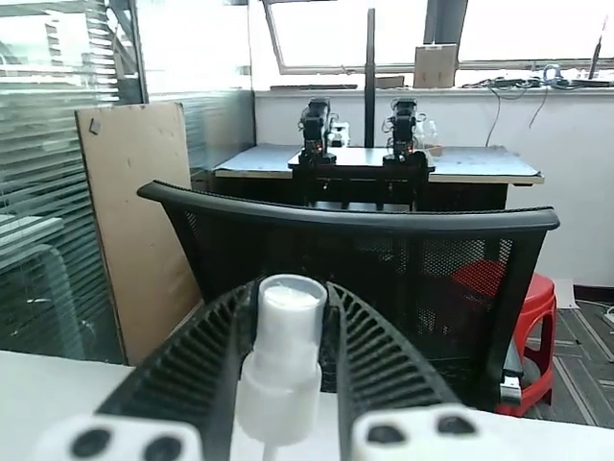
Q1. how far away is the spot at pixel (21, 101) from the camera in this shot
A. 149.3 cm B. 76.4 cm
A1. B.

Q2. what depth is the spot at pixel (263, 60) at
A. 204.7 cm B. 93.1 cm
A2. A.

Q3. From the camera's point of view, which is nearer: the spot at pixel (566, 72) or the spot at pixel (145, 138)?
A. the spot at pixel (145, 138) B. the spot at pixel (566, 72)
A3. A.

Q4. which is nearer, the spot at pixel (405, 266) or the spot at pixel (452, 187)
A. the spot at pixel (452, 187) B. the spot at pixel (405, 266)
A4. B.

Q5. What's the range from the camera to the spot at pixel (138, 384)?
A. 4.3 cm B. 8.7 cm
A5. B.

